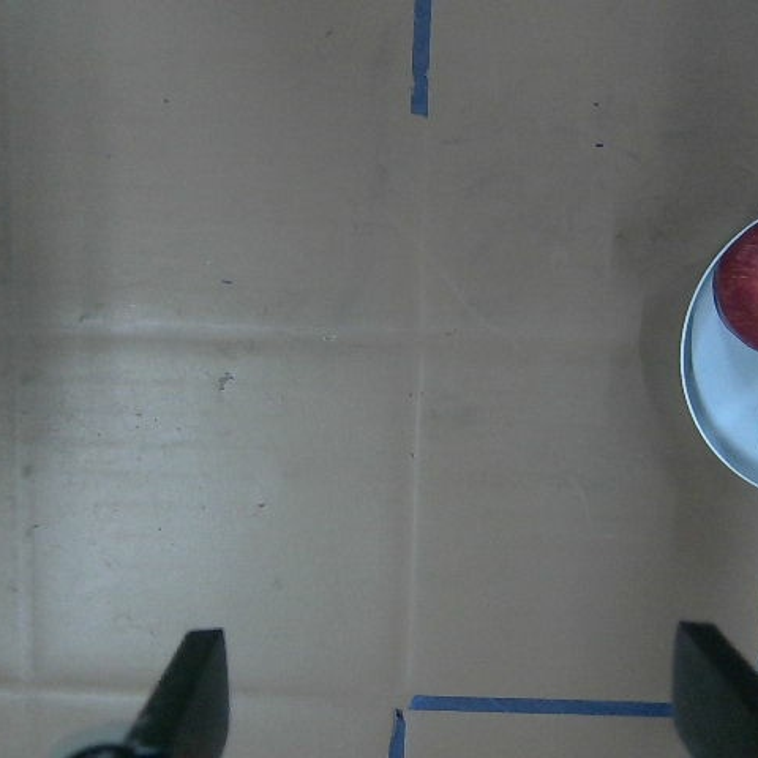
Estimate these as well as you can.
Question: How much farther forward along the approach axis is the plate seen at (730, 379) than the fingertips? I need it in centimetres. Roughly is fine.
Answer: Roughly 29 centimetres.

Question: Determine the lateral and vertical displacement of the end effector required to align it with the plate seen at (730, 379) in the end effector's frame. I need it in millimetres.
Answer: Right 194 millimetres; up 31 millimetres.

